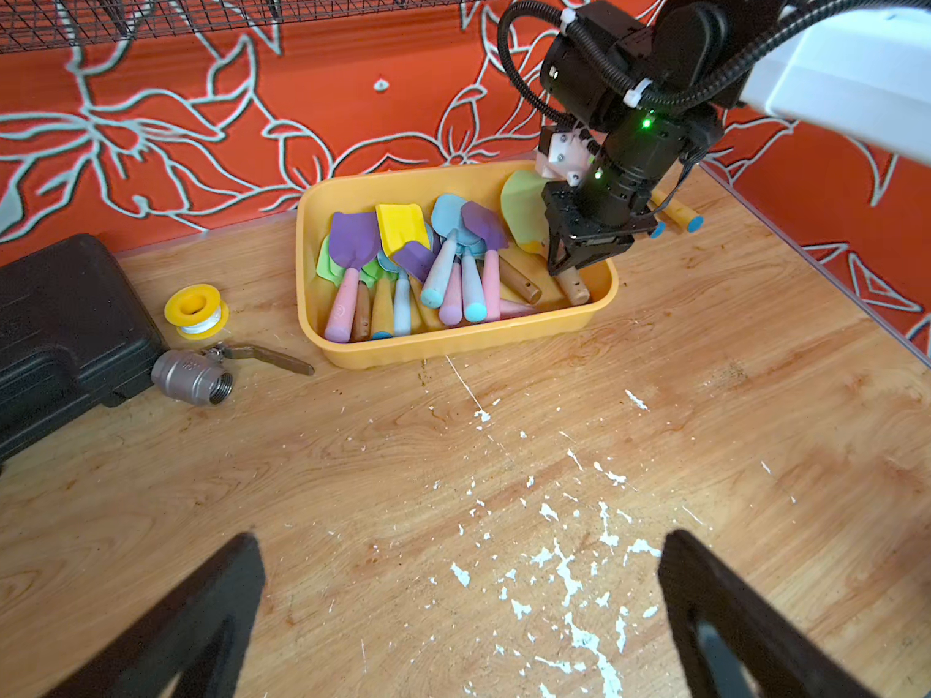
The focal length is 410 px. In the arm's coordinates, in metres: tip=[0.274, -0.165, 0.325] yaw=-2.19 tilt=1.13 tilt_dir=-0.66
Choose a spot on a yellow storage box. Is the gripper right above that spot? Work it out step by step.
Yellow storage box: at (435, 348)
Spot straight below the gripper: (432, 627)
Offset right in the picture ~ -0.004 m
Offset up in the picture ~ 0.223 m
Picture right, in the arm's axes = (cos(yaw), sin(yaw)) = (cos(-2.19), sin(-2.19)) = (-0.580, -0.814)
Picture up, in the arm's axes = (-sin(yaw), cos(yaw)) = (0.814, -0.580)
Move = offset right * picture right + offset up * picture up = -0.004 * (-0.580, -0.814) + 0.223 * (0.814, -0.580) = (0.184, -0.126) m
New position = tip + move = (0.274, -0.165) + (0.184, -0.126) = (0.458, -0.291) m
Length of the move = sqrt(0.184**2 + (-0.126)**2) = 0.223 m
Lined up (within 0.02 m)? 0.223 >= 0.02, so no
